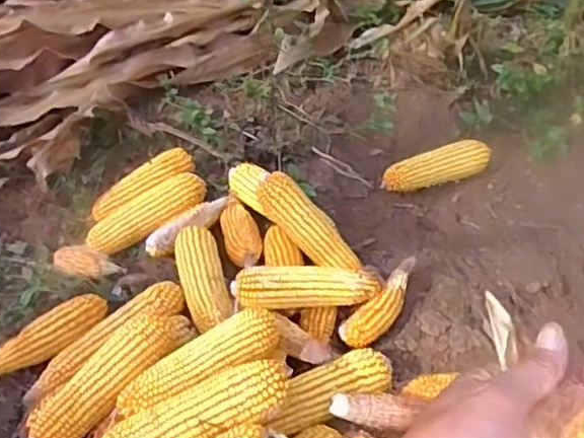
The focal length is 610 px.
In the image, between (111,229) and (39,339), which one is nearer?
(39,339)

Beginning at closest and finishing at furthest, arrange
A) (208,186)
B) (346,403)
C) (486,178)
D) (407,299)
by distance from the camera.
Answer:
1. (346,403)
2. (407,299)
3. (208,186)
4. (486,178)

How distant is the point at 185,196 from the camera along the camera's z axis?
0.967 meters

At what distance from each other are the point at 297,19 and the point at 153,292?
763mm

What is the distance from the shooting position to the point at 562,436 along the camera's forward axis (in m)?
0.319

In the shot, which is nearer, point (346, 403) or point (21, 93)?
point (346, 403)

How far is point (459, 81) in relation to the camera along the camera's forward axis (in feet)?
4.108

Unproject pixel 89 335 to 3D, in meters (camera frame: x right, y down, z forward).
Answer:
(-0.259, 0.148, 0.786)

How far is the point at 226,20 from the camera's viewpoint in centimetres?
128.6

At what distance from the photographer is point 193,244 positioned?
0.885m

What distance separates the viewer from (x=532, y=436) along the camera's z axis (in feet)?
1.039

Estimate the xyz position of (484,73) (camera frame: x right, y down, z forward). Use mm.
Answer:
(409, -310, 1288)

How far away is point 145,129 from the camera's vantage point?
42.26 inches

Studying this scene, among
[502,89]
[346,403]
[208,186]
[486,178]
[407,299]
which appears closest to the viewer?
[346,403]

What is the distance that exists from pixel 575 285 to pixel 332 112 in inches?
20.18

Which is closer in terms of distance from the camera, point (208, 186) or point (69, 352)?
point (69, 352)

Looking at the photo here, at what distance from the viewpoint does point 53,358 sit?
2.513ft

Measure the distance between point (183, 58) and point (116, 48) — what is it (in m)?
0.148

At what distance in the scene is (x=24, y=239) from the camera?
3.223ft

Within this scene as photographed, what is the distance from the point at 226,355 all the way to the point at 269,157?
45.0 centimetres

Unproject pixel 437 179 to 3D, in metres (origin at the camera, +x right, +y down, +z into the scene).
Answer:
(0.259, -0.070, 1.086)

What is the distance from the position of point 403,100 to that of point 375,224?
1.091 ft

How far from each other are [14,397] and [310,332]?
1.244ft
